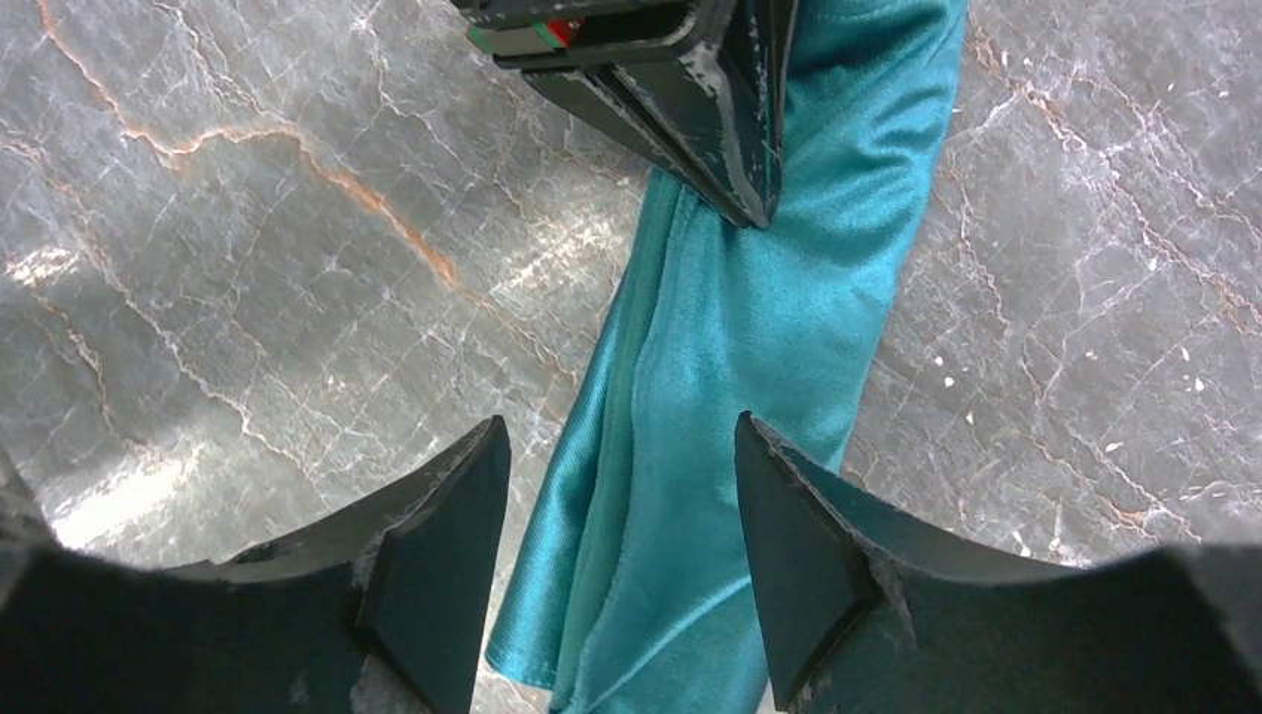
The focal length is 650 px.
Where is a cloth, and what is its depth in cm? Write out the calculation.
Location: (747, 313)
Opposite edges: (611, 306), (861, 390)
Apparent span = √((861 − 611)² + (390 − 306)²) = 264 px
Real span ≈ 8.2 cm
Depth = focal length × real span ÷ apparent span = 650 × 8.2 ÷ 264 = 20.2 cm
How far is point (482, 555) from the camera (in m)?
0.120
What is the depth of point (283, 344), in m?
0.214
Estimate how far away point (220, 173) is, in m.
0.212
